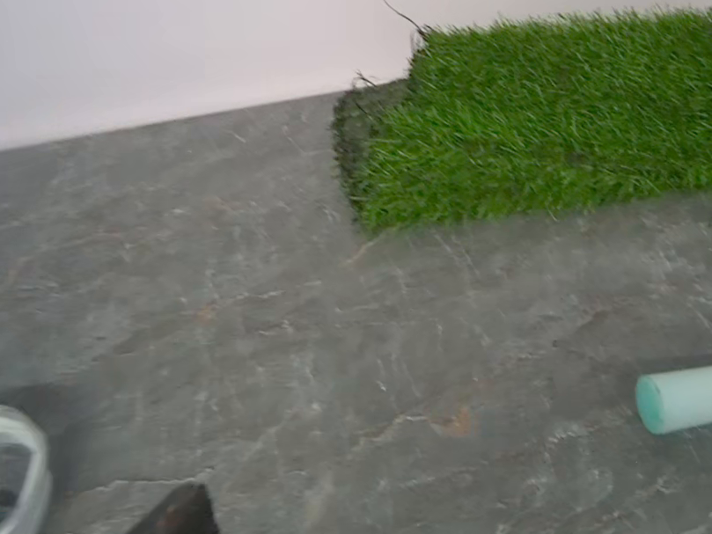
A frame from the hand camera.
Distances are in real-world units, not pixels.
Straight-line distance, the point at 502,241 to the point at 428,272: 0.05 m.
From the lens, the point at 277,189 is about 0.47 m away.
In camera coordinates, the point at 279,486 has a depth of 0.33 m.
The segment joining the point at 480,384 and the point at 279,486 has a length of 0.12 m.
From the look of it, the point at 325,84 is 0.53 m from the camera.
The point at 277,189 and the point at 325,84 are 0.12 m apart.
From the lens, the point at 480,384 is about 0.33 m away.
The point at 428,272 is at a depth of 0.39 m.
